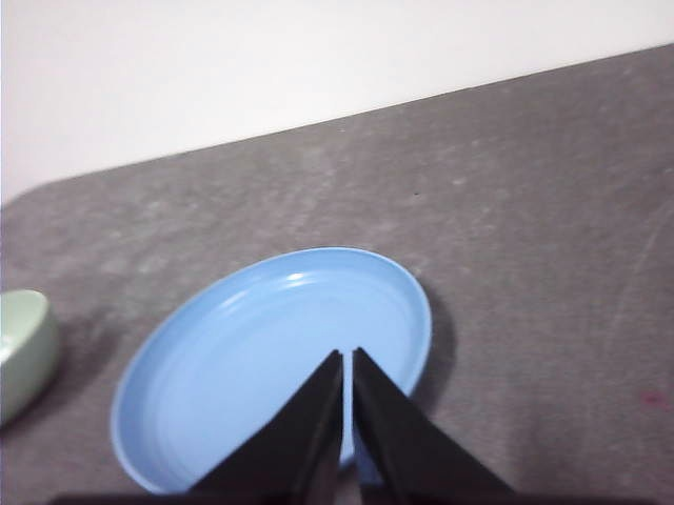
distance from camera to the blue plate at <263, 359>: 0.321 m
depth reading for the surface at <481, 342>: 0.280 m
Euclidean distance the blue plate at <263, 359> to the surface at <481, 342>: 0.143 m
